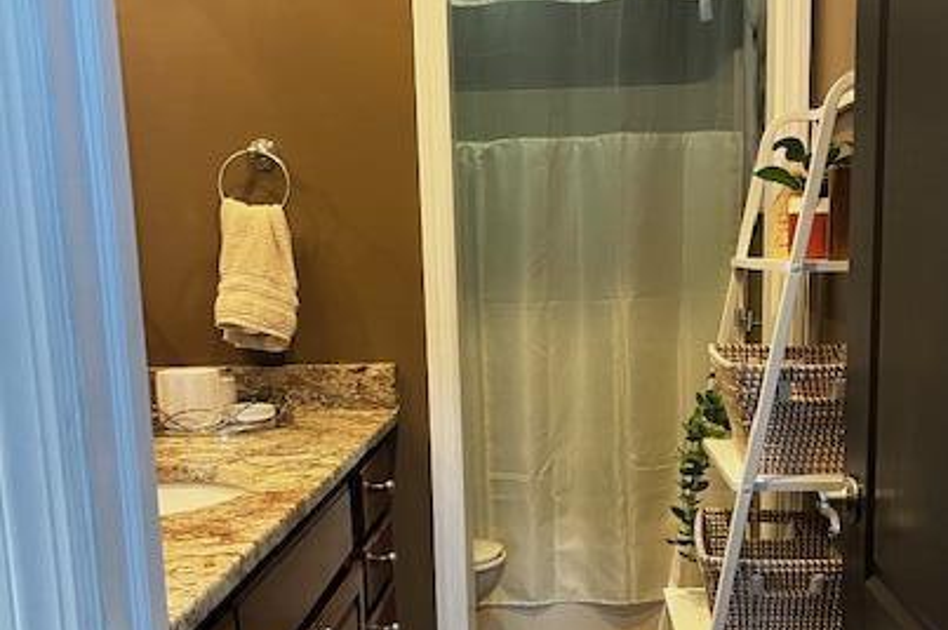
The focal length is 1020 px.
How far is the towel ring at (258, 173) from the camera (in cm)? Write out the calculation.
Endpoints: (216, 175), (290, 175)
Actual size ≈ 17.0 cm
Size in the image = 290 - 216 = 74 px
Depth = focal length * actual size / size in the image = 1020 * 17.0 / 74 = 234.3 cm
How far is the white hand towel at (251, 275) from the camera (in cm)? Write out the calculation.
Endpoints: (265, 204), (256, 350)
Actual size ≈ 32.7 cm
Size in the image = sqrt((265 - 256)^2 + (350 - 204)^2) = 146 px
Depth = focal length * actual size / size in the image = 1020 * 32.7 / 146 = 228.5 cm
